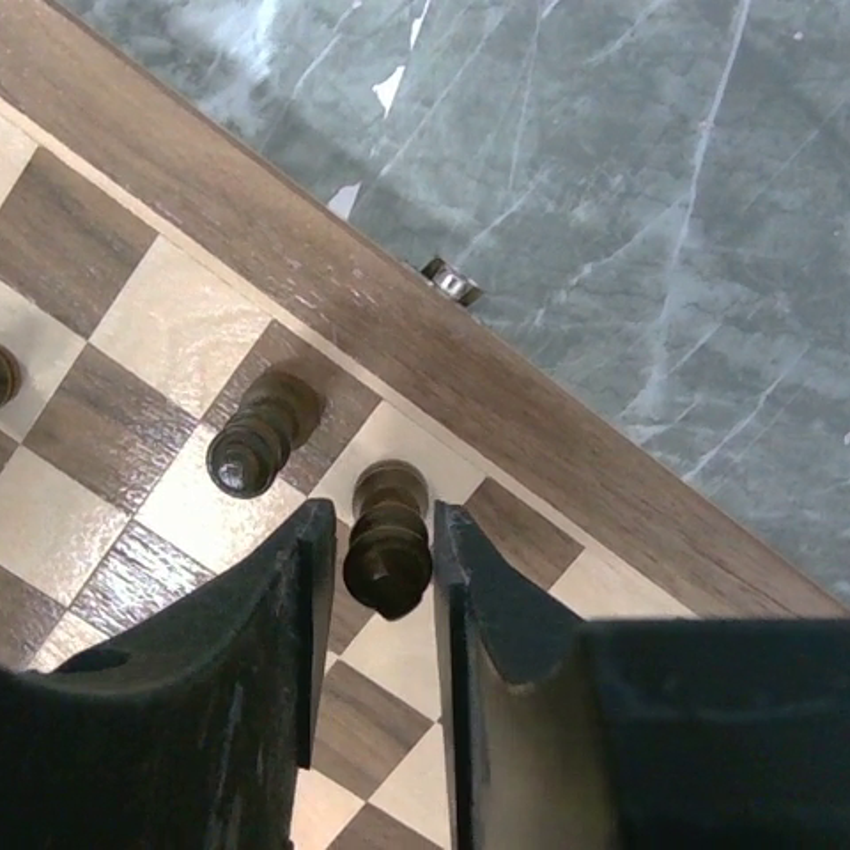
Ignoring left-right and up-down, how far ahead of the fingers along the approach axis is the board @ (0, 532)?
about 1.6cm
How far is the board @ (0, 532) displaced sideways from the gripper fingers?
left: 9.4cm
